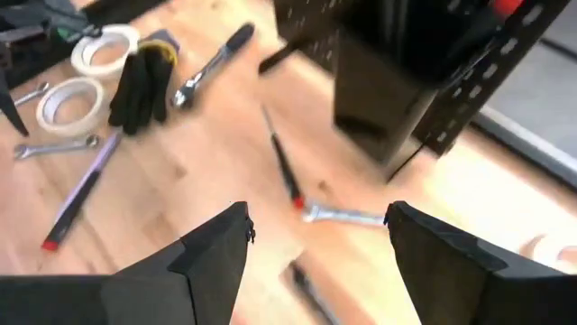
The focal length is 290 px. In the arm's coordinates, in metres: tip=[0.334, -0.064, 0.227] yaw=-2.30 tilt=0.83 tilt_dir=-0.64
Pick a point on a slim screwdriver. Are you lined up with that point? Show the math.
Slim screwdriver: pixel (283, 164)
Going straight down, the gripper lands at: (324, 279)
Offset right in the picture ~ -0.048 m
Offset up in the picture ~ 0.141 m
Picture right, in the arm's axes = (cos(yaw), sin(yaw)) = (cos(-2.30), sin(-2.30)) = (-0.666, -0.746)
Picture up, in the arm's axes = (-sin(yaw), cos(yaw)) = (0.746, -0.666)
Move = offset right * picture right + offset up * picture up = -0.048 * (-0.666, -0.746) + 0.141 * (0.746, -0.666) = (0.137, -0.058) m
New position = tip + move = (0.334, -0.064) + (0.137, -0.058) = (0.471, -0.122) m
Length of the move = sqrt(0.137**2 + (-0.058)**2) = 0.149 m
Lined up (within 0.02 m)? 0.149 >= 0.02, so no
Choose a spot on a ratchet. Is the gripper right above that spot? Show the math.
Ratchet: pixel (212, 62)
Going straight down, the gripper lands at: (324, 279)
Offset right in the picture ~ -0.163 m
Offset up in the picture ~ 0.318 m
Picture right, in the arm's axes = (cos(yaw), sin(yaw)) = (cos(-2.30), sin(-2.30)) = (-0.666, -0.746)
Picture up, in the arm's axes = (-sin(yaw), cos(yaw)) = (0.746, -0.666)
Move = offset right * picture right + offset up * picture up = -0.163 * (-0.666, -0.746) + 0.318 * (0.746, -0.666) = (0.346, -0.090) m
New position = tip + move = (0.334, -0.064) + (0.346, -0.090) = (0.680, -0.154) m
Length of the move = sqrt(0.346**2 + (-0.090)**2) = 0.358 m
Lined up (within 0.02 m)? 0.358 >= 0.02, so no
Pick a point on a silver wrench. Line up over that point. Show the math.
Silver wrench: pixel (343, 215)
Going straight down, the gripper lands at: (324, 279)
Offset right in the picture ~ 0.025 m
Offset up in the picture ~ 0.072 m
Picture right, in the arm's axes = (cos(yaw), sin(yaw)) = (cos(-2.30), sin(-2.30)) = (-0.666, -0.746)
Picture up, in the arm's axes = (-sin(yaw), cos(yaw)) = (0.746, -0.666)
Move = offset right * picture right + offset up * picture up = 0.025 * (-0.666, -0.746) + 0.072 * (0.746, -0.666) = (0.037, -0.067) m
New position = tip + move = (0.334, -0.064) + (0.037, -0.067) = (0.371, -0.131) m
Length of the move = sqrt(0.037**2 + (-0.067)**2) = 0.077 m
Lined up already (within 0.02 m)? 0.077 >= 0.02, so no
